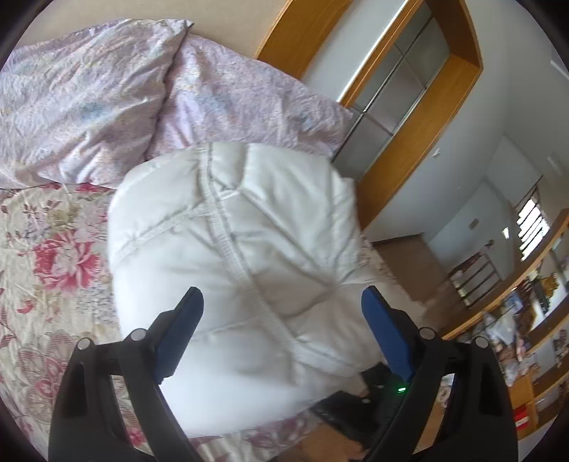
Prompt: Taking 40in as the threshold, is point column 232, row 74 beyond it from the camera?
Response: no

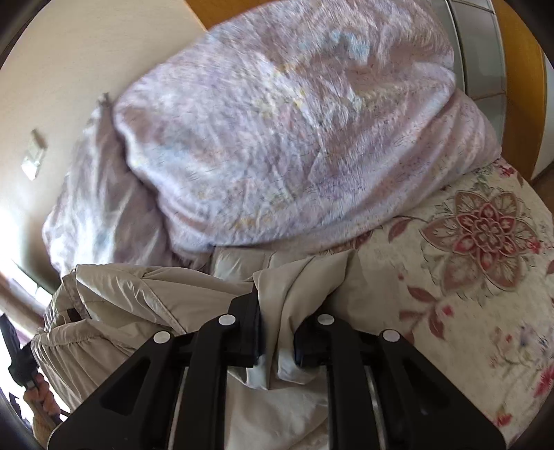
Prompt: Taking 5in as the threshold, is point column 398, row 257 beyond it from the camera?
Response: yes

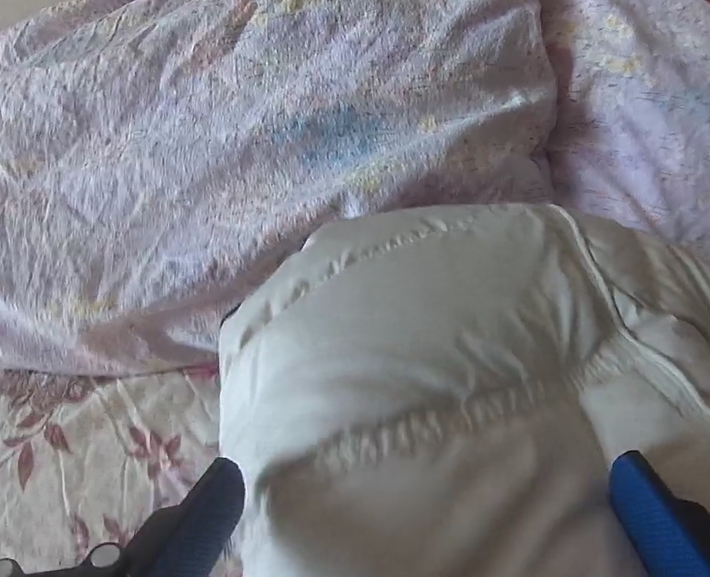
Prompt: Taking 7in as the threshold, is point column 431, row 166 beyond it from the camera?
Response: yes

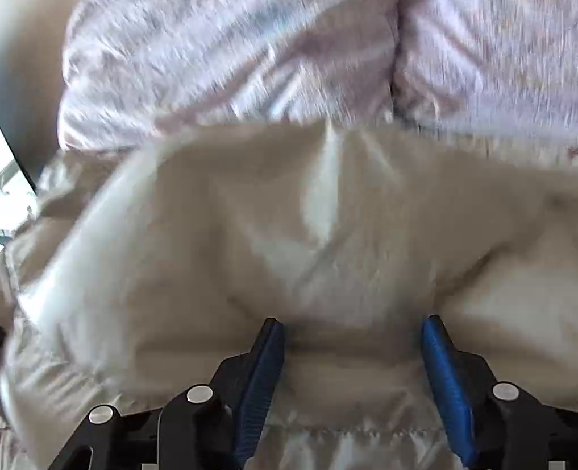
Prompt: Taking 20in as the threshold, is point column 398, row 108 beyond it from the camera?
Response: no

